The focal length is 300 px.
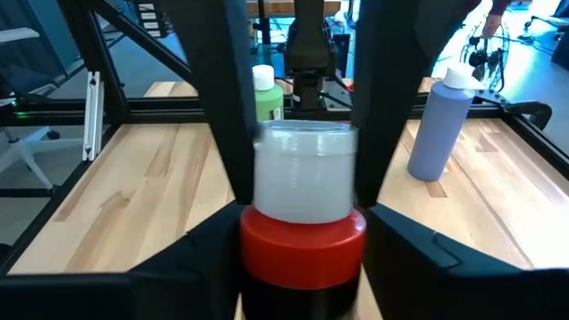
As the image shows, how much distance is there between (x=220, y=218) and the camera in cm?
8.6

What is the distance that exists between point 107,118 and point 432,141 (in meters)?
0.555

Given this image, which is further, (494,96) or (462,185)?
(494,96)

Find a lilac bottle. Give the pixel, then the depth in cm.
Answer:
(444, 125), 38.8 cm

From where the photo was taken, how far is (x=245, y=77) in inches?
2.84

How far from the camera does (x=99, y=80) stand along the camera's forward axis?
0.514 metres

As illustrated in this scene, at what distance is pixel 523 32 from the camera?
3418 millimetres

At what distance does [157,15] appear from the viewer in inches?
60.54

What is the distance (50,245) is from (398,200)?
1.466 feet

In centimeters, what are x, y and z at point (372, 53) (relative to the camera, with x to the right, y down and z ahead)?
(1.9, -2.3, 6.6)

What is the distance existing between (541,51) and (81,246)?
4197 millimetres

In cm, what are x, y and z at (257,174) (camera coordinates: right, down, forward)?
(-0.6, 0.3, 7.3)

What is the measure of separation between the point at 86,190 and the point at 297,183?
47.6cm

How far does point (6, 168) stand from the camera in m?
1.741

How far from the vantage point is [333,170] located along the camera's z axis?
66 mm

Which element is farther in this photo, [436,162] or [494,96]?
[494,96]

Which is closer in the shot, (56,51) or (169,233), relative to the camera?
(169,233)

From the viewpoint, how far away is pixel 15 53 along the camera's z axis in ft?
7.336
